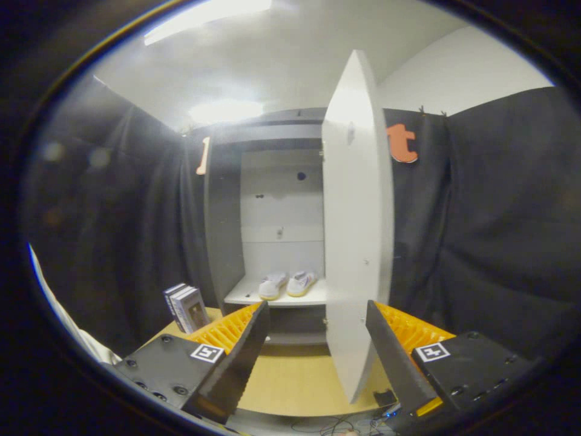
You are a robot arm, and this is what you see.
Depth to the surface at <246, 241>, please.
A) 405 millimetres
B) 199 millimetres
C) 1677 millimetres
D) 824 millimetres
D
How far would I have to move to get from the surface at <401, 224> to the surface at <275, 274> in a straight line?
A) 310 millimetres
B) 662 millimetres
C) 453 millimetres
B
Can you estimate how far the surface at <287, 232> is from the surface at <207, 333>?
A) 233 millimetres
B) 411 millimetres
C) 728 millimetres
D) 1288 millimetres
C
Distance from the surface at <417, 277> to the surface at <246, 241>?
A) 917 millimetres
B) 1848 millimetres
A
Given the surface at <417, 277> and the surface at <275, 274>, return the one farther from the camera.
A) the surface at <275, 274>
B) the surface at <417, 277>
B
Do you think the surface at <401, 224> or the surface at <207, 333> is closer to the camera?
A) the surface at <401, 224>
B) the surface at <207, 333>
B
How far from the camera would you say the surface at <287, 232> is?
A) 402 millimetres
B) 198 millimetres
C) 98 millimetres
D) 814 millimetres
D
